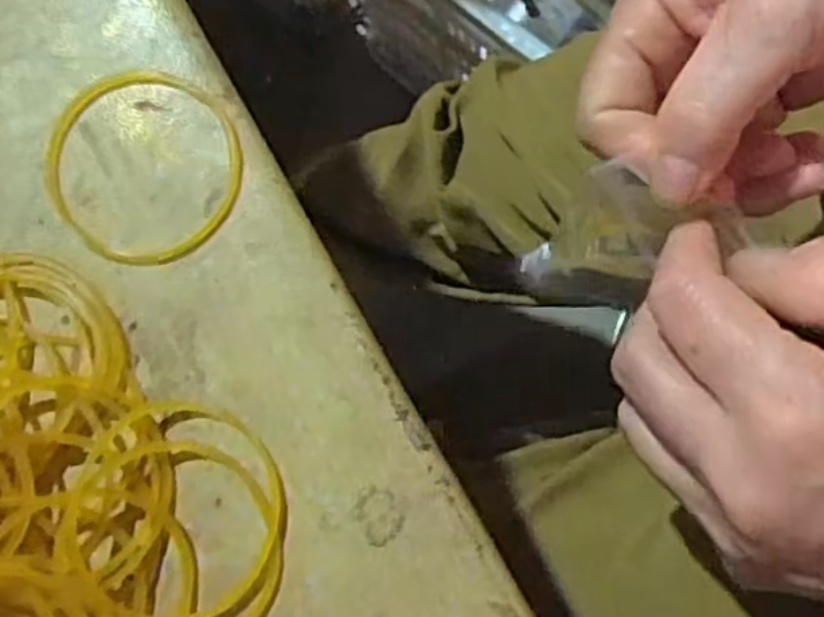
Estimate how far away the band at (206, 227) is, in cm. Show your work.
Edges: (44, 168), (243, 168)
Physical size ~ 4.9 cm
Size in pixels = 243 - 44 = 199 px
Focal length ~ 870 px
Depth = focal length * physical size / size in pixels = 870 * 4.9 / 199 = 21.4 cm
